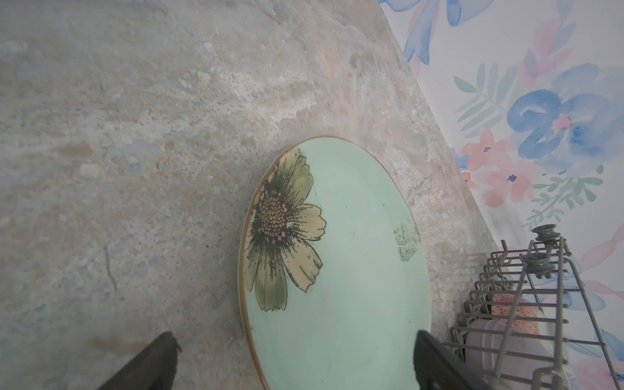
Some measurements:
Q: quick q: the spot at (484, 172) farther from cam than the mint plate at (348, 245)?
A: yep
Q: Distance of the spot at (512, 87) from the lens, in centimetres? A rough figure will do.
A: Depth: 41 cm.
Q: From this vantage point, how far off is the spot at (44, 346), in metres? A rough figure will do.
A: Estimated at 0.08 m.
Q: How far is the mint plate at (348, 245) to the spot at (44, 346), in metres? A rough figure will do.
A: Best guess: 0.18 m.
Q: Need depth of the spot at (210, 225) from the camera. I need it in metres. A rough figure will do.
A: 0.14 m.
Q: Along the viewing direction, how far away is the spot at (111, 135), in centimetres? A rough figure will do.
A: 12 cm from the camera.
